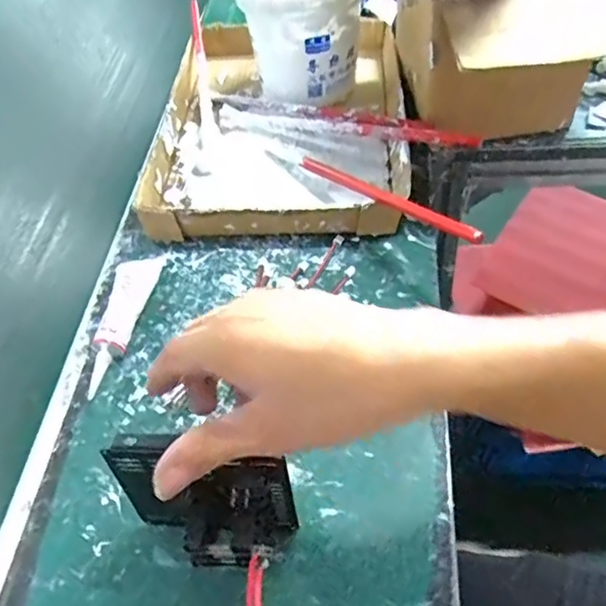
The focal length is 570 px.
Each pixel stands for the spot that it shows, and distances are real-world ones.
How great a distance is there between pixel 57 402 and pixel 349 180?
0.293 meters

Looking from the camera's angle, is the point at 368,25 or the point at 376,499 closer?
the point at 376,499

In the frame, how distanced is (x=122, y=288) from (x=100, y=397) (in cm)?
8.8

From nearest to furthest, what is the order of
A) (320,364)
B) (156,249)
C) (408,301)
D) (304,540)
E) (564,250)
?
(320,364), (304,540), (408,301), (156,249), (564,250)

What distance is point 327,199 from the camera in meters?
0.516

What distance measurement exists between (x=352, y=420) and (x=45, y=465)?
26.6 cm

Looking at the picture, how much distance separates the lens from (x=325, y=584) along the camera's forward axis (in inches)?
13.00

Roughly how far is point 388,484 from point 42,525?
0.736 feet

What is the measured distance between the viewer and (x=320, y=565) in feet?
1.101

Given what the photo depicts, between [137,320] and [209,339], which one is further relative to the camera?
[137,320]

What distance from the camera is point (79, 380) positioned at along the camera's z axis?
0.433 meters

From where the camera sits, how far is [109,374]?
431 millimetres

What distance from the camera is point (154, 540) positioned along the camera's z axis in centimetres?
35.4

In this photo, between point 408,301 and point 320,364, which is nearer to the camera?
point 320,364

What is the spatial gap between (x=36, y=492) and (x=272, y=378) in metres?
0.244

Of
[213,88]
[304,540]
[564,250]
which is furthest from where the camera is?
[564,250]

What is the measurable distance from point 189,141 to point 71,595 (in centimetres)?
42.7

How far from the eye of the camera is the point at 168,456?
0.256 m

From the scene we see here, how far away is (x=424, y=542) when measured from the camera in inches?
13.27

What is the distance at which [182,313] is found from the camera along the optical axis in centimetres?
45.8

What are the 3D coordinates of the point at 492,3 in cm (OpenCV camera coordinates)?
(14.3, -22.6, 42.9)

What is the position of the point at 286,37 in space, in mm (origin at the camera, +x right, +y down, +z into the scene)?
(-16, -258, 554)

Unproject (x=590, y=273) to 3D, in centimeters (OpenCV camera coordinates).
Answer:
(49.9, -5.2, 98.8)
